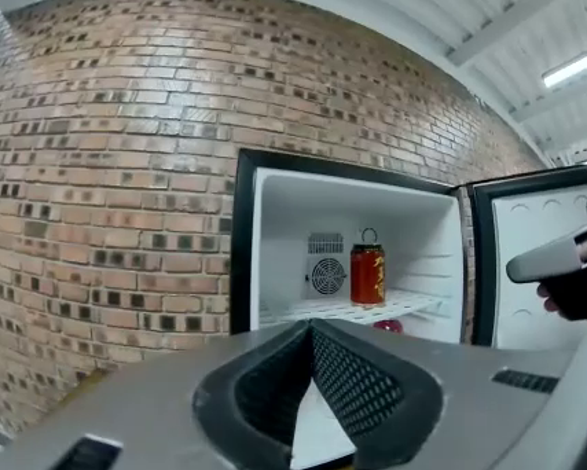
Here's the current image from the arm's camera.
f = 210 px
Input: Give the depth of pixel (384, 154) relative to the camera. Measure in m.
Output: About 0.799 meters.
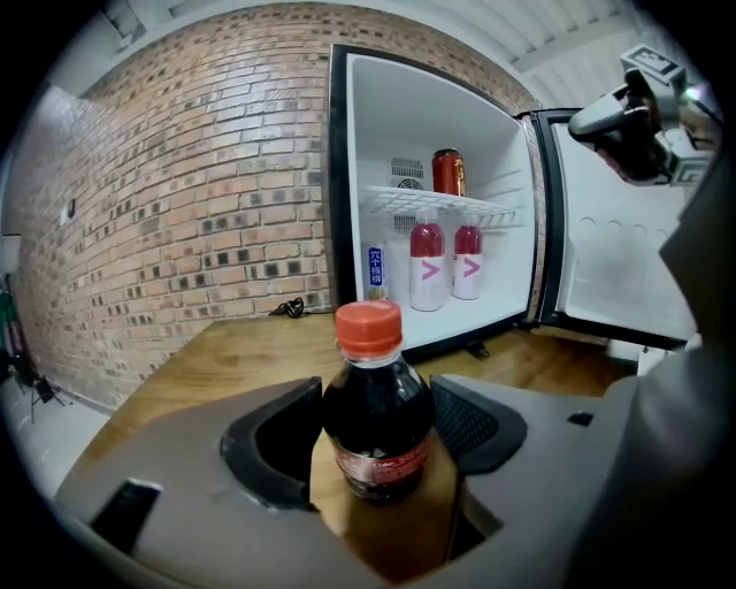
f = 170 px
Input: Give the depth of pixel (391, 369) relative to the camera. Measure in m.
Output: About 0.096 meters.
